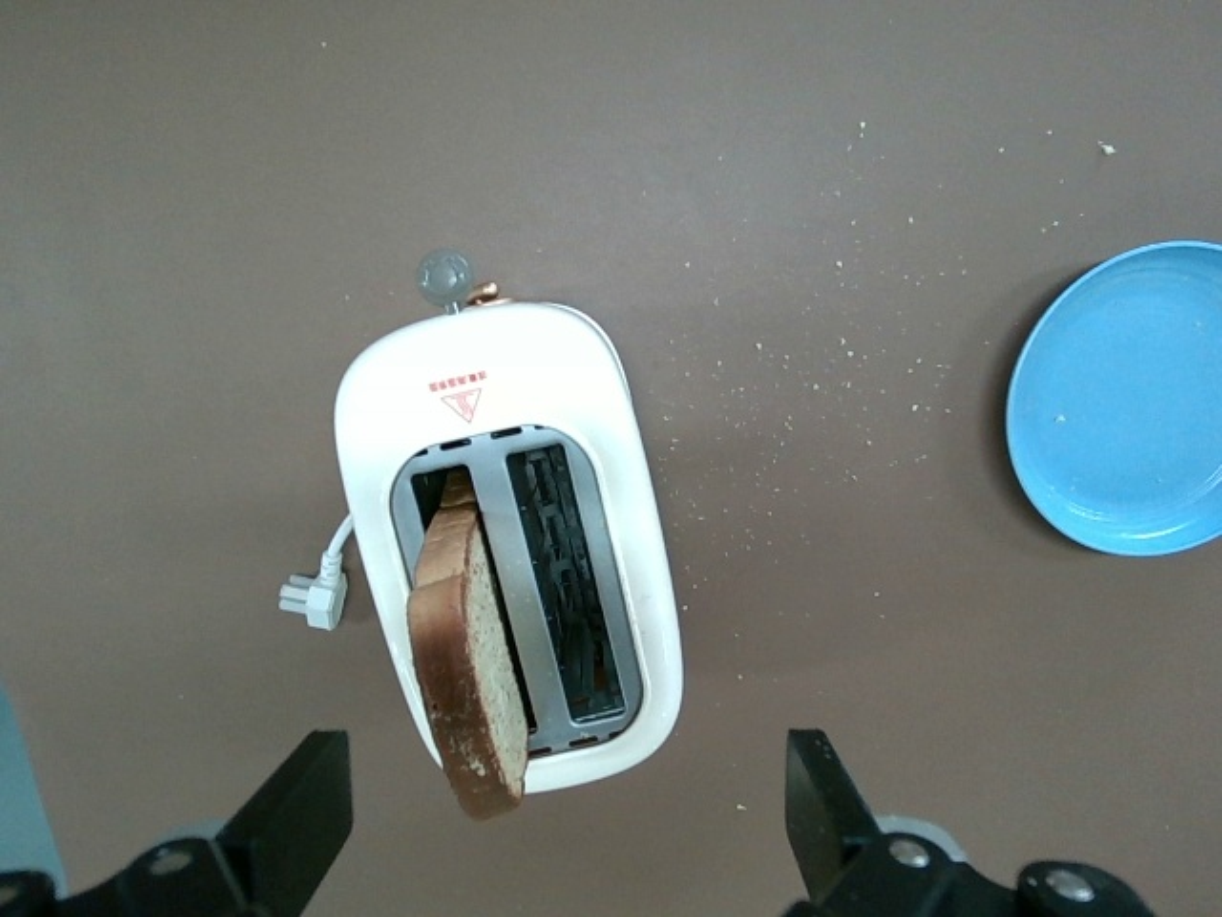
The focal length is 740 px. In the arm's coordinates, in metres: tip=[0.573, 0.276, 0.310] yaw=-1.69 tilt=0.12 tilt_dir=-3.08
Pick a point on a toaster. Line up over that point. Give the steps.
Toaster: pixel (611, 480)
Going straight down, the gripper lands at: (585, 534)
Error right in the image ~ 0.012 m
Error up in the image ~ 0.024 m
Image right, in the arm's axes = (cos(yaw), sin(yaw)) = (cos(-1.69), sin(-1.69)) = (-0.119, -0.993)
Image up, in the arm's axes = (-sin(yaw), cos(yaw)) = (0.993, -0.119)
Move = error right * image right + error up * image up = 0.012 * (-0.119, -0.993) + 0.024 * (0.993, -0.119) = (0.022, -0.015) m
Target = tip + move = (0.573, 0.276) + (0.022, -0.015) = (0.595, 0.261) m
Length of the move = sqrt(0.022**2 + (-0.015)**2) = 0.027 m
Lined up before the move (within 0.02 m)? 0.027 >= 0.02, so no
